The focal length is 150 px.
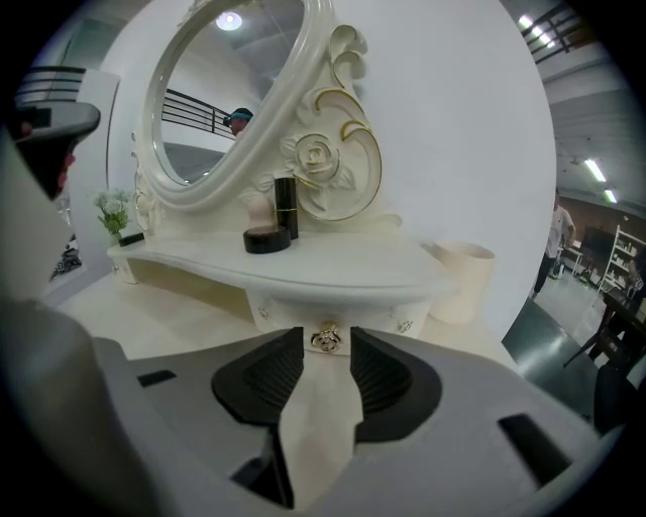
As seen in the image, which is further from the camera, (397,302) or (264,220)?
(264,220)

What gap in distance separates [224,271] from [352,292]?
0.102m

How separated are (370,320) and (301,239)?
4.87 inches

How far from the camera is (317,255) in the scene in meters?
0.139

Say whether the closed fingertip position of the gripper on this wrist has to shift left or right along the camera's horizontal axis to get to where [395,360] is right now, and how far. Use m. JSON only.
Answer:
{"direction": "right", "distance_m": 0.041}

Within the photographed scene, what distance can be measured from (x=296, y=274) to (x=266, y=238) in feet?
0.202

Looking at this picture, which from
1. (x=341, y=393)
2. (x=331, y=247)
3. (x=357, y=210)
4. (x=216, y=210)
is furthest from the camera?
(x=216, y=210)

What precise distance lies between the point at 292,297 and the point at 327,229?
0.465ft

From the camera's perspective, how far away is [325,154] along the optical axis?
0.548ft

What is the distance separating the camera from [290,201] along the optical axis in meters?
0.174

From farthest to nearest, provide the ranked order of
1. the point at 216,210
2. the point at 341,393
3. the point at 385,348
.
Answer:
1. the point at 216,210
2. the point at 341,393
3. the point at 385,348

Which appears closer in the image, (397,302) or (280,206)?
(397,302)

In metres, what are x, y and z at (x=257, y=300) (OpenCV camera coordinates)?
(-0.062, 0.043, 0.131)

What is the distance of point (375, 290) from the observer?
0.291ft

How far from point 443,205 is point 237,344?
287 millimetres

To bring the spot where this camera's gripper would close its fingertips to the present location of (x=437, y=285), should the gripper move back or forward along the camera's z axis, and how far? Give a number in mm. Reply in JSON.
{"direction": "back", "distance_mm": 19}

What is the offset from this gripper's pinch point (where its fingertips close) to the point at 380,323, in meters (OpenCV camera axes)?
(0.054, 0.005, 0.011)

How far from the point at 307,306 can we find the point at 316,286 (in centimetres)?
3.3

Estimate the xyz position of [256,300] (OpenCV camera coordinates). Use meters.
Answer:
(-0.063, 0.043, 0.131)

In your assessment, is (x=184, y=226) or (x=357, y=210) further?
(x=184, y=226)

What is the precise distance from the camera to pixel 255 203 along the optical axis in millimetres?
177

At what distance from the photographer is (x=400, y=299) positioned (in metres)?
0.087

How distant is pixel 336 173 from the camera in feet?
0.582

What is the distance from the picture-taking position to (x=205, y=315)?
18.1cm

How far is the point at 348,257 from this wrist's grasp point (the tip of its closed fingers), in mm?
63

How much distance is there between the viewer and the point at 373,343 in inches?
3.13

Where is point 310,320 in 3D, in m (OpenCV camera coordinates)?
(-0.012, 0.055, 0.120)
